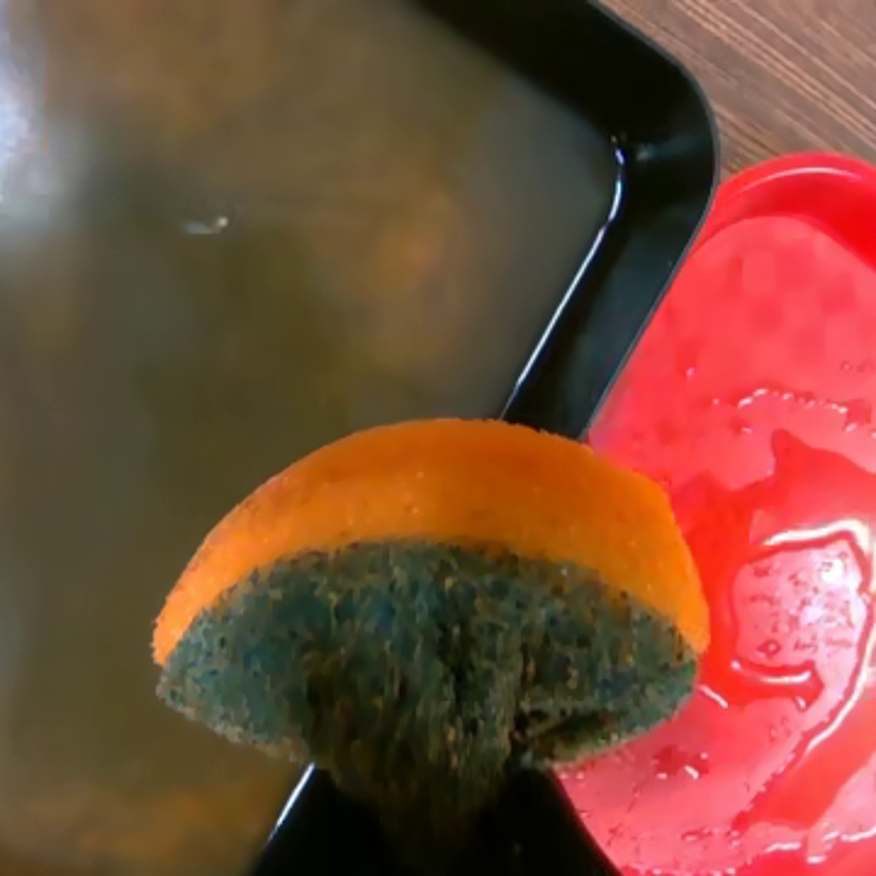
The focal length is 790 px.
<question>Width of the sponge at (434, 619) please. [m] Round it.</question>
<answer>Approximately 0.05 m.</answer>
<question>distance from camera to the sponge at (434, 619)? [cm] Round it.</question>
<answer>Somewhere near 7 cm.</answer>
